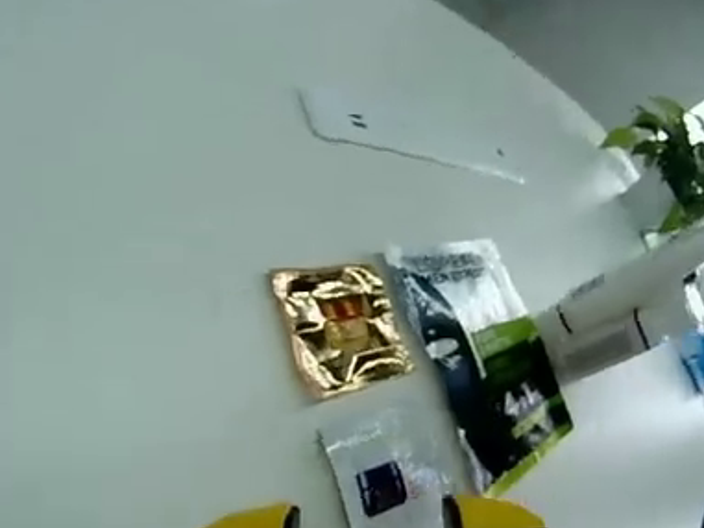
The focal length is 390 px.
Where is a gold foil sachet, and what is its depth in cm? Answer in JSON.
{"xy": [340, 327], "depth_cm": 18.2}
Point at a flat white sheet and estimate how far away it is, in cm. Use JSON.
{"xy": [405, 133], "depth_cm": 29.3}
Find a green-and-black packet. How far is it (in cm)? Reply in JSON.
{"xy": [507, 368], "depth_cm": 23.5}
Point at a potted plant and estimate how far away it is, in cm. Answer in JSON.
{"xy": [679, 156], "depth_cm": 62.9}
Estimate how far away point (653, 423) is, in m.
0.38
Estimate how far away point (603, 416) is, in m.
0.30
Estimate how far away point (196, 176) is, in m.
0.17
